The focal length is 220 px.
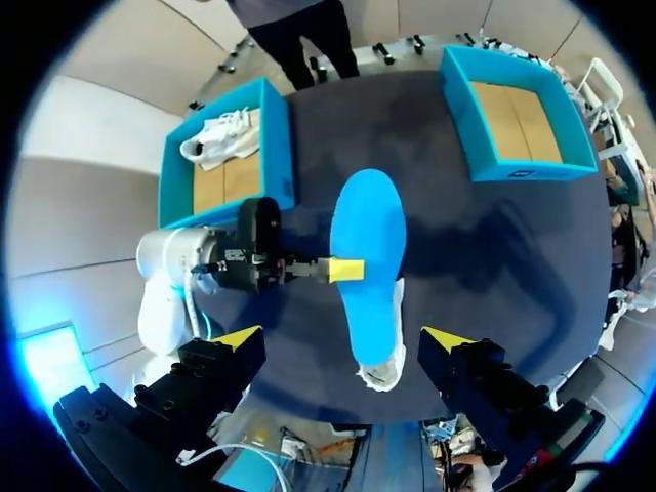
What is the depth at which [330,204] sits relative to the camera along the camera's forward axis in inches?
18.66

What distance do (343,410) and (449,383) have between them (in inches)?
23.41

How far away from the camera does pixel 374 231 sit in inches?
9.55

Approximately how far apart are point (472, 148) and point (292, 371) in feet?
2.326

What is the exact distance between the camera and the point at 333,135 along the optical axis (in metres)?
0.460

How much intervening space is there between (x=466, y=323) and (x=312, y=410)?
1.673 ft

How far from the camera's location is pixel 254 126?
1.392 feet

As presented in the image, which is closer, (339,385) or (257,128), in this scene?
(257,128)

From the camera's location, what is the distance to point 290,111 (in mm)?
476

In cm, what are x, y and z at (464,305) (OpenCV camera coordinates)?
(28.1, 12.3, 42.9)

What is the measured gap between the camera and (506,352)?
0.407 meters

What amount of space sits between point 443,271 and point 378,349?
25.9 cm

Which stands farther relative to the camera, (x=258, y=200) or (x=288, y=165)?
(x=288, y=165)

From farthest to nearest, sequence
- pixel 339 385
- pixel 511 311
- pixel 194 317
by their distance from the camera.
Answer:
1. pixel 339 385
2. pixel 511 311
3. pixel 194 317

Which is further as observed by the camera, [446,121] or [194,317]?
[446,121]

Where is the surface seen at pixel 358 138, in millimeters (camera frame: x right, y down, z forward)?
(36, -262, 450)

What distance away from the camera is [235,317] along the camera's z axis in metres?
0.552

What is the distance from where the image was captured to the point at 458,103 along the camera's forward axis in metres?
0.332

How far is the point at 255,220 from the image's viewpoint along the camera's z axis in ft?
0.734

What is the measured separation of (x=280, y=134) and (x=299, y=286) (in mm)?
358

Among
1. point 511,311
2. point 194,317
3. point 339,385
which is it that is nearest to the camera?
point 194,317

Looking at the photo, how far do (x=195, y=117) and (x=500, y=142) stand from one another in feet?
2.589

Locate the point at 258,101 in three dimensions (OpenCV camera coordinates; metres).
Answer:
(-0.211, -0.380, 0.418)
